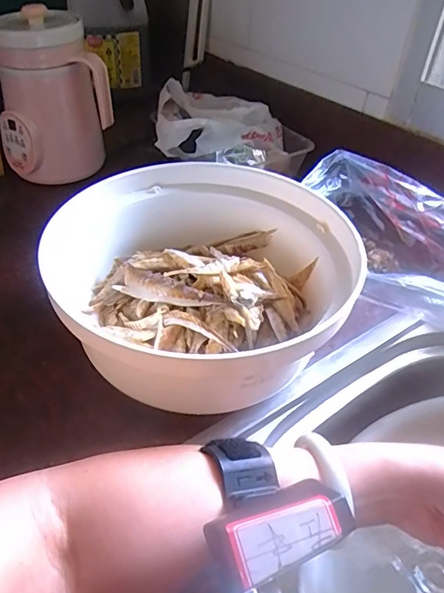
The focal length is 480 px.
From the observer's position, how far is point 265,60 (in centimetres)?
70.9

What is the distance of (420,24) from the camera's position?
533 mm

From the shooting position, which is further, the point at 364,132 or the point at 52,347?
the point at 364,132

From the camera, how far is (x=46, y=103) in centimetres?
56.0

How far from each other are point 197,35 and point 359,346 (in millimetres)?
591

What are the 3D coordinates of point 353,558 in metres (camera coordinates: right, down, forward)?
(0.100, 0.203, 0.396)

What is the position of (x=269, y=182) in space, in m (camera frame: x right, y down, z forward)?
(0.042, -0.106, 0.447)

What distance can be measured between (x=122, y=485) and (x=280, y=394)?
6.47 inches

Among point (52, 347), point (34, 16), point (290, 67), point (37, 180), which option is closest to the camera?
point (52, 347)

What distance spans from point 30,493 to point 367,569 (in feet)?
0.916

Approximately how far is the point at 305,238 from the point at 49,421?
0.266 m

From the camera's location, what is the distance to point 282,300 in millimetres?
404

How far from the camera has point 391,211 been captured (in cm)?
50.9

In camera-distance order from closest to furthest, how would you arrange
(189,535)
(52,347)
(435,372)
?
(189,535), (52,347), (435,372)

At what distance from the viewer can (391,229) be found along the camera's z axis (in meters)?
0.538

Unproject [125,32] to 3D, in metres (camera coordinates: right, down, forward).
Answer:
(-0.155, -0.421, 0.737)

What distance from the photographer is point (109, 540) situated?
250 millimetres

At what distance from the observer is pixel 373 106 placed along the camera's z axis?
1.986 ft

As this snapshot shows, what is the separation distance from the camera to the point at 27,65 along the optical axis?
0.518m

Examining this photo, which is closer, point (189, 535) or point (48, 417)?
point (189, 535)

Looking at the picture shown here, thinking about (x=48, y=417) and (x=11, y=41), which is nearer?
(x=48, y=417)

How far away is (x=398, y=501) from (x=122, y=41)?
73.3 cm

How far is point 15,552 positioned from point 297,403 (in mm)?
234
